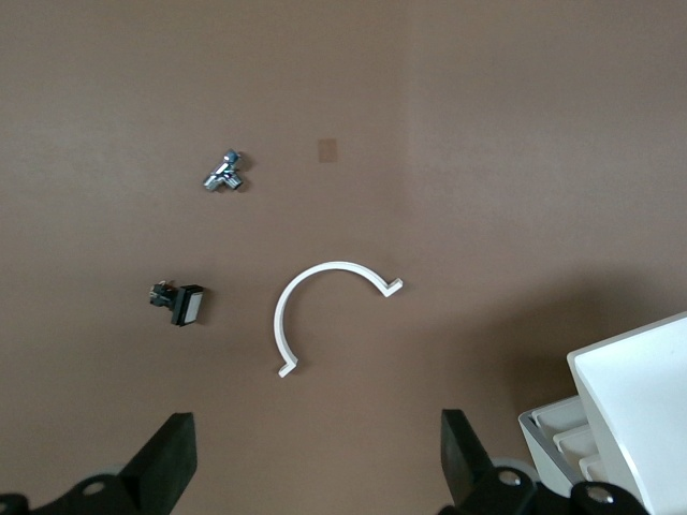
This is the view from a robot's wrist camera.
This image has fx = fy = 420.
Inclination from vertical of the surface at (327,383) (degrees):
90
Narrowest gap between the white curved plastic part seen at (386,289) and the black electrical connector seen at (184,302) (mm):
96
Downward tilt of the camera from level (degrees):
85
